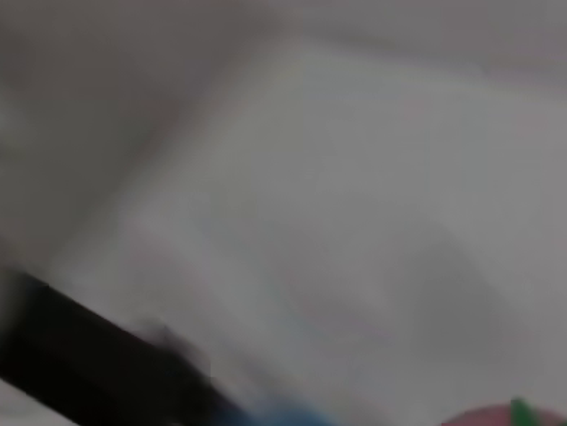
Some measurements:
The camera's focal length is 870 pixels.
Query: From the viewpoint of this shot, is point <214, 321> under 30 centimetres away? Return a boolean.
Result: false
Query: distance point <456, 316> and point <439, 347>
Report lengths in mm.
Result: about 22 millimetres
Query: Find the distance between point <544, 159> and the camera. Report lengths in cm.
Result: about 58.2 centimetres
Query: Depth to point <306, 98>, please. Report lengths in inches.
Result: about 31.6 inches
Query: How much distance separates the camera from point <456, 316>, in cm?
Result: about 53.4 centimetres
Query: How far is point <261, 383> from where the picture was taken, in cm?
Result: about 58.7 centimetres
